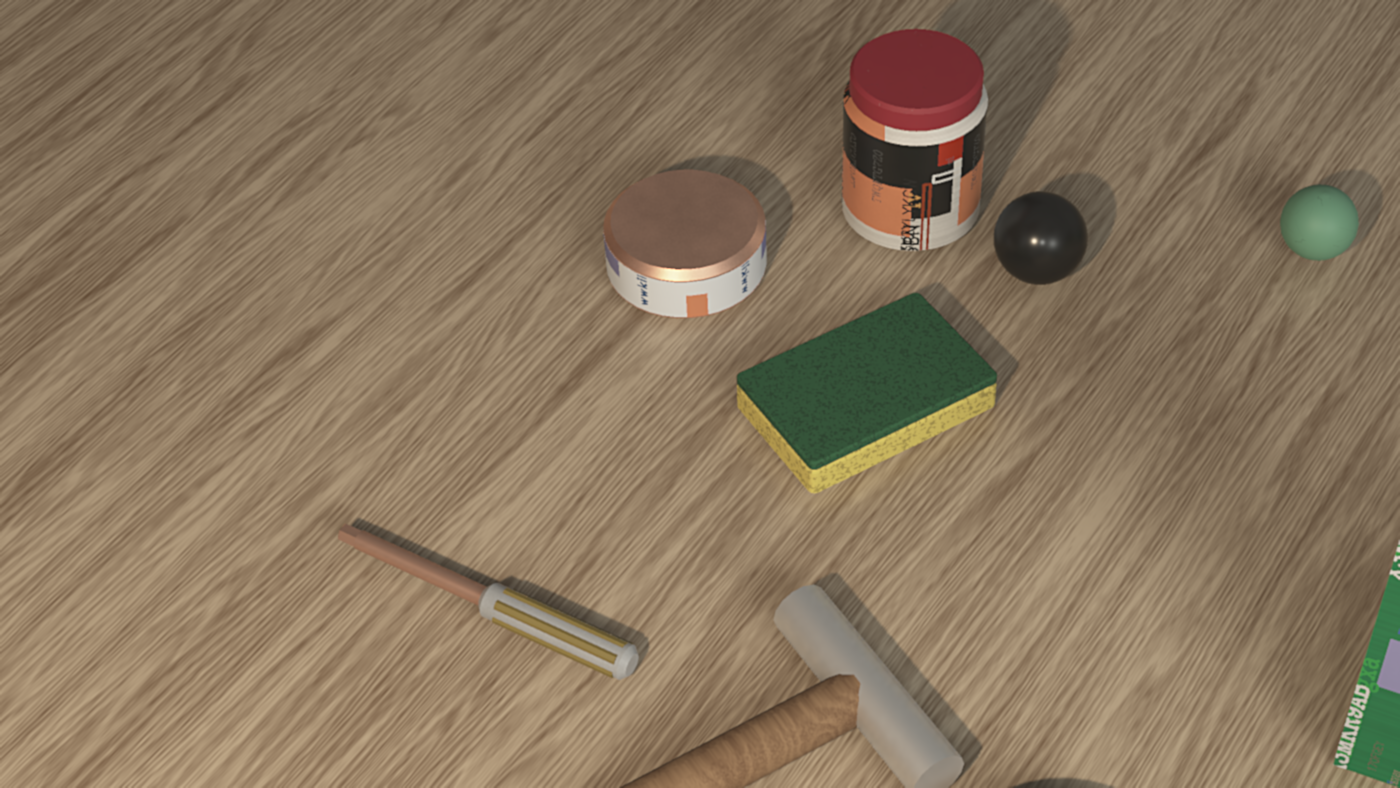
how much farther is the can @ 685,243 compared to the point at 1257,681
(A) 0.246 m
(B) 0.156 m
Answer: (B)
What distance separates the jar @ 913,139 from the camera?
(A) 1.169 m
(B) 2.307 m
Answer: (A)
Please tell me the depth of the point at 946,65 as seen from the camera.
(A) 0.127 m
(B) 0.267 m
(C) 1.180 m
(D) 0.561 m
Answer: (C)
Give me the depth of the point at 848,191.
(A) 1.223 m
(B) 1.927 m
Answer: (A)
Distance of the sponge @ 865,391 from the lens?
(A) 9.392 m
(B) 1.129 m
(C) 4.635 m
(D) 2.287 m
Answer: (B)
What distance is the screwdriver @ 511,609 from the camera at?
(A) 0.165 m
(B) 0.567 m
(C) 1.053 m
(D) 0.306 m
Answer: (C)
